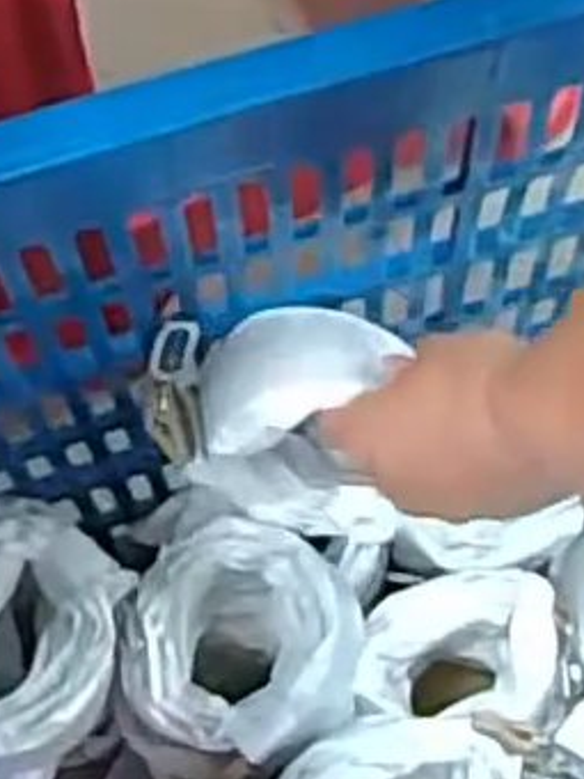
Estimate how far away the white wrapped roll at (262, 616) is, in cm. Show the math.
Edges: (246, 518), (248, 761)
True span ≈ 10.2 cm
Span in pixels = √((248 − 246)² + (761 − 518)²) = 243 px
Focal length ≈ 1450 px
Depth = focal length × true span / span in pixels = 1450 × 10.2 / 243 = 60.9 cm
